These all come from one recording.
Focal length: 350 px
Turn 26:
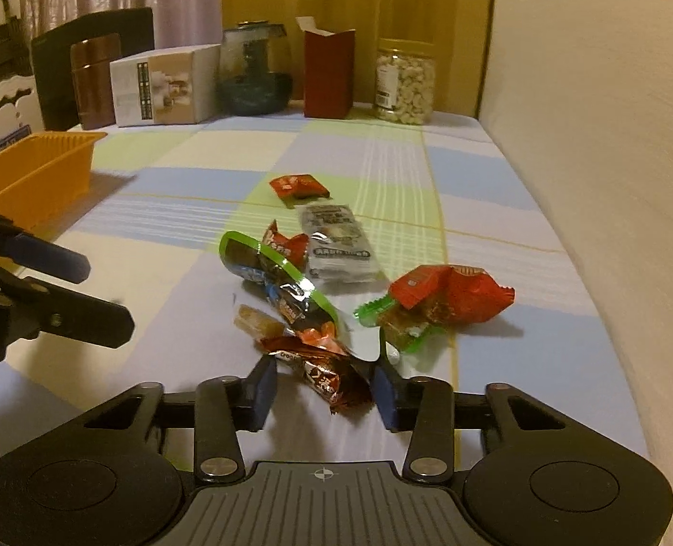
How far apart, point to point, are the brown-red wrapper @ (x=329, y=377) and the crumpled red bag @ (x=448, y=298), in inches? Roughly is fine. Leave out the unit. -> 3
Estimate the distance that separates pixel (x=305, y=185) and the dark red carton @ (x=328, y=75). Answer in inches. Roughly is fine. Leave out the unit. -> 11
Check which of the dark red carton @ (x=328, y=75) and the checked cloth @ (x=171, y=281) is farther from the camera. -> dark red carton
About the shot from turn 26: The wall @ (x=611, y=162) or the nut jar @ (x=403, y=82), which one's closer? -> wall
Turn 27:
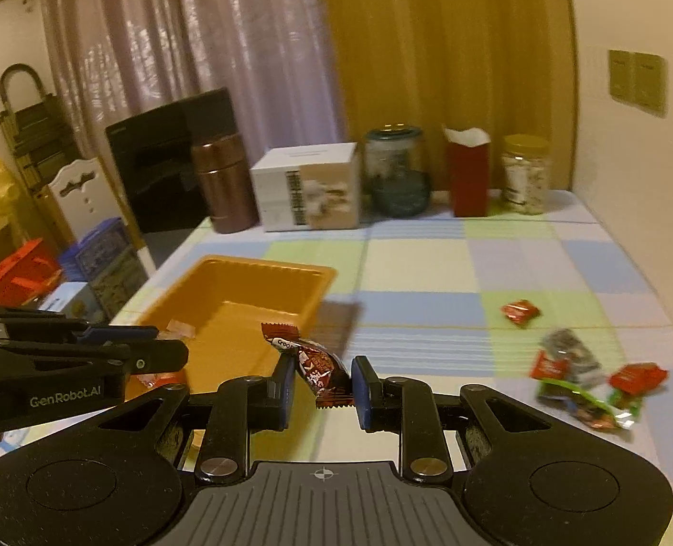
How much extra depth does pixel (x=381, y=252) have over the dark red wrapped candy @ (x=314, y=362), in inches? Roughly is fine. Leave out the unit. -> 18
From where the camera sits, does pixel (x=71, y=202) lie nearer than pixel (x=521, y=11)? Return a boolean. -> False
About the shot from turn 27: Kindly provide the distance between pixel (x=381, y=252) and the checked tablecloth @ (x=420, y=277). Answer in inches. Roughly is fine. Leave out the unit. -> 4
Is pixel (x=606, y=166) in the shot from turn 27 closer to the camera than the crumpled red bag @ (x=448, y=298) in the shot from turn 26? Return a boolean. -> False
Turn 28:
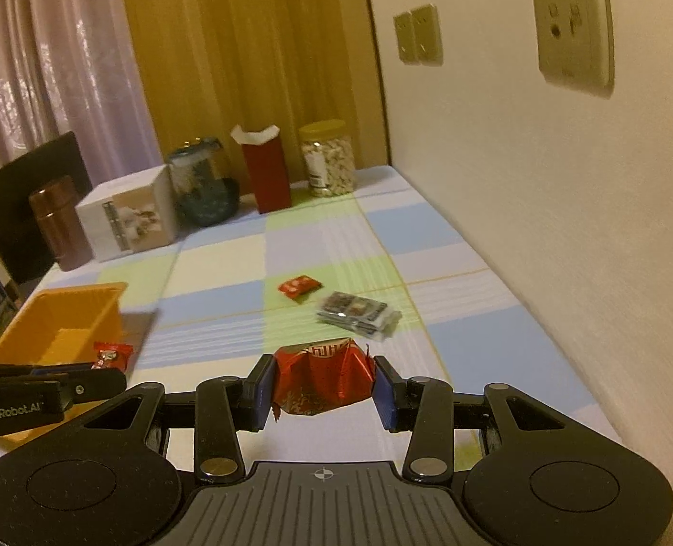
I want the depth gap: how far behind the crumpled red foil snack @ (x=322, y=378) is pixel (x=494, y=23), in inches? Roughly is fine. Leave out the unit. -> 6
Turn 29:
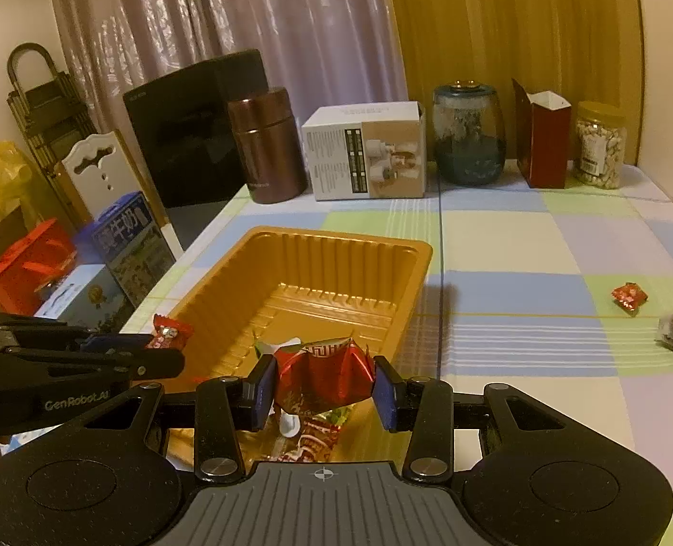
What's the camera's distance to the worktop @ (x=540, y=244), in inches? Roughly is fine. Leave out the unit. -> 16
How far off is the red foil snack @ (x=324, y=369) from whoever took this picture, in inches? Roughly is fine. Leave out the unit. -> 5
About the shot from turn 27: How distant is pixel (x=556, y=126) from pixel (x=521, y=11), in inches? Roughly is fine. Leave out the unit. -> 10
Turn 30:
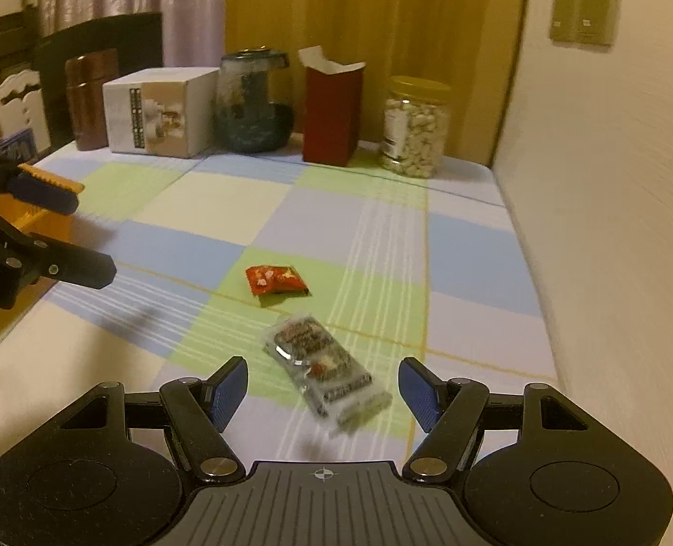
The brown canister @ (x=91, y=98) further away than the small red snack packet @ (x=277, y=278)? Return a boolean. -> True
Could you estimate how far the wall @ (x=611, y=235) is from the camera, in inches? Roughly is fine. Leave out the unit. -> 8
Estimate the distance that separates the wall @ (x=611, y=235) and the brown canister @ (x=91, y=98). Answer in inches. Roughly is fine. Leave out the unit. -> 31
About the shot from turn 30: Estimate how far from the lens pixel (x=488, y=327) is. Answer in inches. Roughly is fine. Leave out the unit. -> 11
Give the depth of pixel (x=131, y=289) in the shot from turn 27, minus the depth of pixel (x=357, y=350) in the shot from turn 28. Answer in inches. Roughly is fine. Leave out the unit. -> 33
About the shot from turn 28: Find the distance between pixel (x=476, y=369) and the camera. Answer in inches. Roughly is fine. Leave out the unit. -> 12
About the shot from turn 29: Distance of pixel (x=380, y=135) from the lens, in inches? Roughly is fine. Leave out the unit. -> 20
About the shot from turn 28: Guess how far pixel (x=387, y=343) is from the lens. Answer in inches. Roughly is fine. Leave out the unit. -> 14
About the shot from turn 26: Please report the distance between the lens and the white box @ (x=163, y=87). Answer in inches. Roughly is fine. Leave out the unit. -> 20
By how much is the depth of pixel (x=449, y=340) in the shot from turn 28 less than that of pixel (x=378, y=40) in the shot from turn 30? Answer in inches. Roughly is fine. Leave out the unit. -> 6
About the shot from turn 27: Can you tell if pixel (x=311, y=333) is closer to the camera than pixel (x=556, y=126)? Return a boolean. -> True
